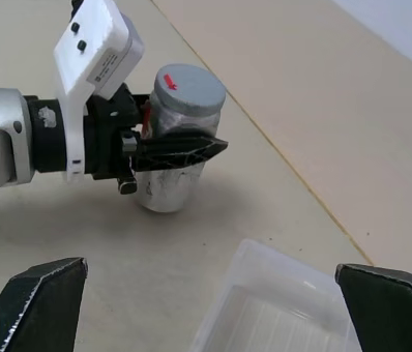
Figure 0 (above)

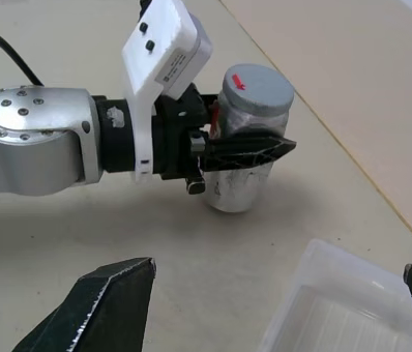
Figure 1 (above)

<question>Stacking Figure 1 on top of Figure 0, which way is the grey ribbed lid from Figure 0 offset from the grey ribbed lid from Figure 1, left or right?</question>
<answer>left</answer>
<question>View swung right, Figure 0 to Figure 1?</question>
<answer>no</answer>
